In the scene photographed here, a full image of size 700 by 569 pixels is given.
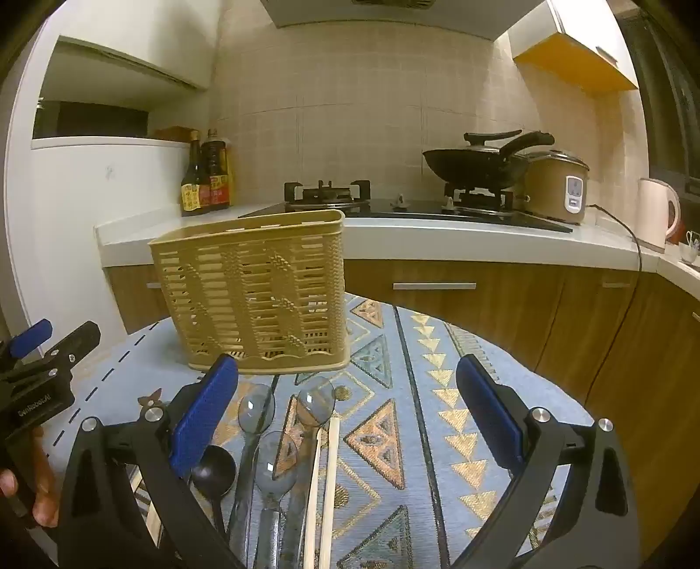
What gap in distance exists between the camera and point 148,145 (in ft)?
1.710

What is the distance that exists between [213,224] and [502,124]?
1086 mm

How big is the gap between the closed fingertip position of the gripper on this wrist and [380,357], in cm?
15.8

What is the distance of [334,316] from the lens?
0.241 meters

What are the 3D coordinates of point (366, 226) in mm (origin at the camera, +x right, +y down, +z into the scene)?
(25, -86, 388)

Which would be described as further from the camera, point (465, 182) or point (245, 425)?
point (465, 182)

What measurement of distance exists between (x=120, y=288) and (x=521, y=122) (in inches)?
56.52

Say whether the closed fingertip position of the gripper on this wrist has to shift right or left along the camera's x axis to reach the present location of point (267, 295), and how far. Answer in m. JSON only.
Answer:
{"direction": "left", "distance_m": 0.071}

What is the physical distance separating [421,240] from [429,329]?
0.139 meters

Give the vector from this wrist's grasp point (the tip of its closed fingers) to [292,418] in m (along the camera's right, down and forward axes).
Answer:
(-0.049, 0.076, 0.075)

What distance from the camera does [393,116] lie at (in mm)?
824

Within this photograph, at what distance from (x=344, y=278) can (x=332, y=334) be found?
0.604 ft

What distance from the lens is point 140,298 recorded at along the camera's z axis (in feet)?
1.499

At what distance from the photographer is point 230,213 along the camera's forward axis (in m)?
0.659

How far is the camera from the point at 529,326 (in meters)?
0.465

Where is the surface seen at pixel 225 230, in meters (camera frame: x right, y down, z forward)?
(-0.134, -0.058, 0.267)

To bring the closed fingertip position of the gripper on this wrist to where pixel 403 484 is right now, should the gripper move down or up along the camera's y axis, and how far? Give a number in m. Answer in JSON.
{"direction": "down", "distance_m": 0.099}

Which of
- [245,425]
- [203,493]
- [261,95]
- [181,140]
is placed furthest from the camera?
[261,95]

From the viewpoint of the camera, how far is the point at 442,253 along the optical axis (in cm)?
39.4

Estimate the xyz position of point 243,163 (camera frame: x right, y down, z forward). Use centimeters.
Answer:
(-40.1, -45.8, 89.3)

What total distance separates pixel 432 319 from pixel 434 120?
833mm

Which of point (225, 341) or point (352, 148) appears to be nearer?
point (225, 341)

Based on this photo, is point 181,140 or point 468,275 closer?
point 468,275

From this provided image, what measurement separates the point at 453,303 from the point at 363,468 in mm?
342

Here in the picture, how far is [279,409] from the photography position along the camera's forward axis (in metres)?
0.214

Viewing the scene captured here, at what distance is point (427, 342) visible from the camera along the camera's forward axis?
29.6cm

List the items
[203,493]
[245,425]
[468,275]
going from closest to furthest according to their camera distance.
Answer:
[203,493] → [245,425] → [468,275]
